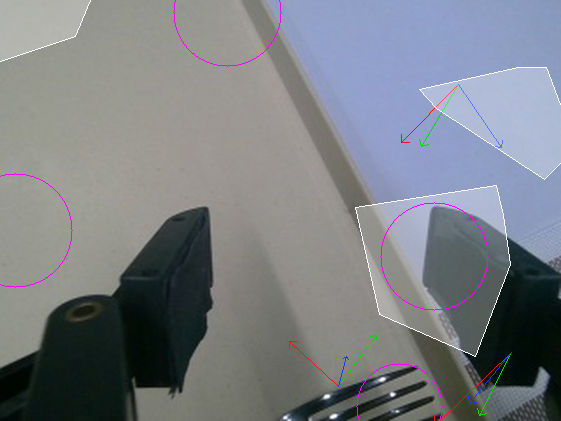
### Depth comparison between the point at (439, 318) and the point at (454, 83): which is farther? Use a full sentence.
Looking at the point at (439, 318) and the point at (454, 83), the one further back is the point at (454, 83).

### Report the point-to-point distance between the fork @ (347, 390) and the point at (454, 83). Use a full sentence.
The distance separating the fork @ (347, 390) and the point at (454, 83) is roughly 0.18 m.

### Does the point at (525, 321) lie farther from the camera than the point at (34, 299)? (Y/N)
N

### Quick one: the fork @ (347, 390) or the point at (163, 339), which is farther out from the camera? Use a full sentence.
Comparing how far the point at (163, 339) and the fork @ (347, 390) are from the camera, the farther is the fork @ (347, 390).

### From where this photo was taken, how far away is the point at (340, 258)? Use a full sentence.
From the viewpoint of this photo, the point at (340, 258) is 0.17 m away.

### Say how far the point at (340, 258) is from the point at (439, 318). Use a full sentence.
The distance separating the point at (340, 258) and the point at (439, 318) is roughly 0.05 m.

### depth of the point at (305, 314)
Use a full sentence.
The range from the camera to the point at (305, 314) is 0.16 m.

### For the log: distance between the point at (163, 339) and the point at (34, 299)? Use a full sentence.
From the point at (163, 339) to the point at (34, 299) it is 0.11 m.

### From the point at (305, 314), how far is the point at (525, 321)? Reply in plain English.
Straight-line distance, the point at (305, 314) to the point at (525, 321): 0.10 m.

